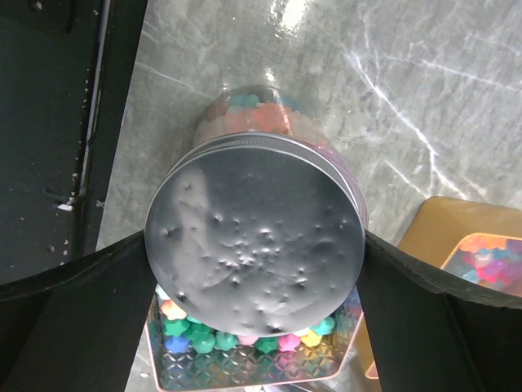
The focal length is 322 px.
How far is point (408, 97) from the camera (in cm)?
22.1
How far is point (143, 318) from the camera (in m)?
0.126
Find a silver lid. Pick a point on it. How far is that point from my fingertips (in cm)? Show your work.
Where the fingertips would meet: pixel (255, 234), depth ≈ 14.9 cm
Silver lid: pixel (254, 233), depth ≈ 11.3 cm
Forward = object depth − fingertip depth = 11.3 − 14.9 = -3.6 cm
Right of the fingertips ≈ 0.1 cm
Down from the fingertips ≈ -0.5 cm
Distance = √(forward² + right² + down²) = √((-3.6)² + 0.1² + (-0.5)²) = 3.6 cm
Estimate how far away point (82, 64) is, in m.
0.181
